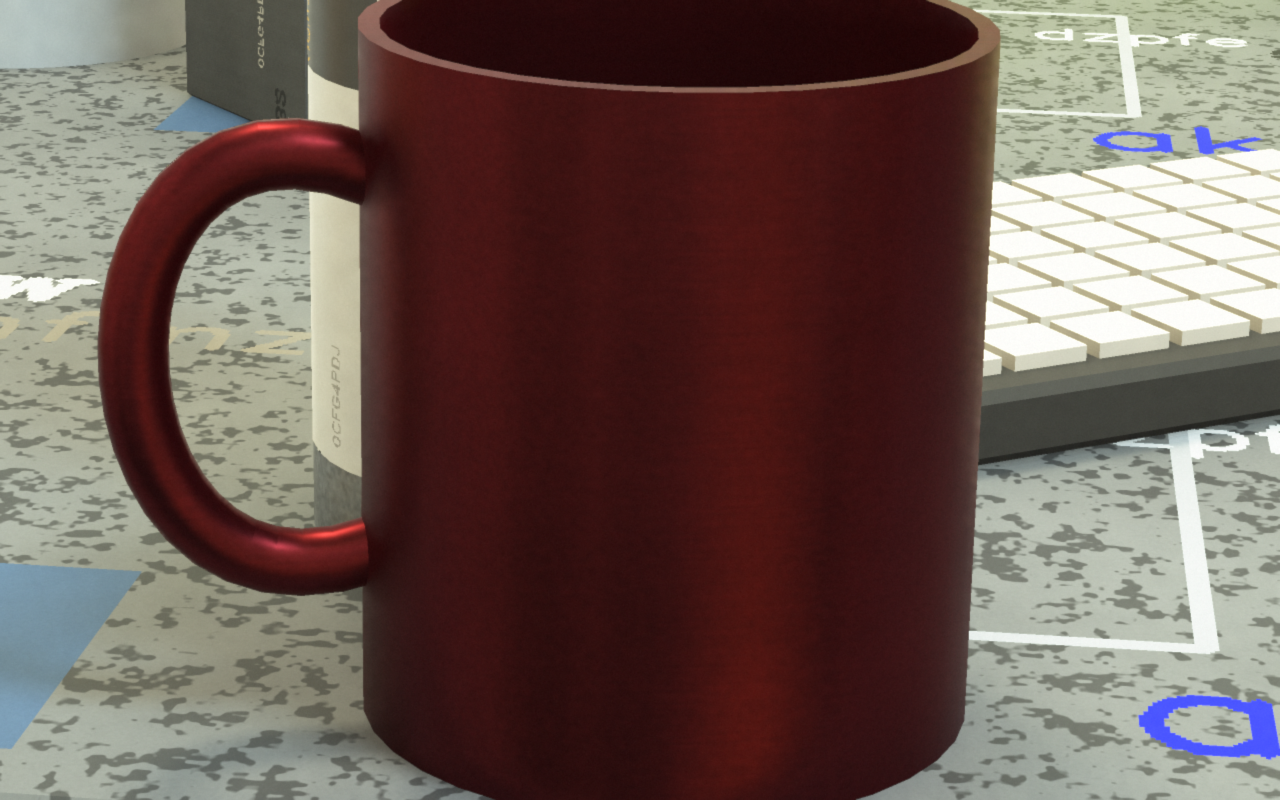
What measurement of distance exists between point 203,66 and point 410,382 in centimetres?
43.0

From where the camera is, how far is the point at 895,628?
446 mm

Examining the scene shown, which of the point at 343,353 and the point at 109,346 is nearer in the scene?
the point at 109,346

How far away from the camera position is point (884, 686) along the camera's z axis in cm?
44.7

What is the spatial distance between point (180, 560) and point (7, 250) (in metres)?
0.200

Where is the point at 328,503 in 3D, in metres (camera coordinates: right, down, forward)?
(-0.052, 0.017, 0.540)

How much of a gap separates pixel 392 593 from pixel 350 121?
0.092 m

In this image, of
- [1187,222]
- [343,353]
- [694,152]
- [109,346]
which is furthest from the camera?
[1187,222]

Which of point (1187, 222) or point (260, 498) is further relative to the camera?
point (1187, 222)

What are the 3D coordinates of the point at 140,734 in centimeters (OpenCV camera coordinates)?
(-7.2, 4.8, 46.6)

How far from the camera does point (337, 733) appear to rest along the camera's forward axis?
46.8cm

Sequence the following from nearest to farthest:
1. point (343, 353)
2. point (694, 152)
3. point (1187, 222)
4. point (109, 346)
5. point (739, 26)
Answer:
point (694, 152) → point (109, 346) → point (739, 26) → point (343, 353) → point (1187, 222)

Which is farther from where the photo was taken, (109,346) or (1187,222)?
(1187,222)

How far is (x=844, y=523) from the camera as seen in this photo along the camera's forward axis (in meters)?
0.435

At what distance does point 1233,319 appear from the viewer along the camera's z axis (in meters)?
0.619

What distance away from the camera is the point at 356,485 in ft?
1.741

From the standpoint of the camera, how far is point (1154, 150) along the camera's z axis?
82.5cm

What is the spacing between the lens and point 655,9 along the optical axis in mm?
494

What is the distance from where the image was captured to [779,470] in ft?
1.404

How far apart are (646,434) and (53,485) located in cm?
17.7

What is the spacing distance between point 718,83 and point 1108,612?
10.6cm

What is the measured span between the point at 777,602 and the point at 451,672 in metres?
0.047

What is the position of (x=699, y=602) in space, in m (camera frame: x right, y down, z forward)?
(0.008, 0.027, 0.432)
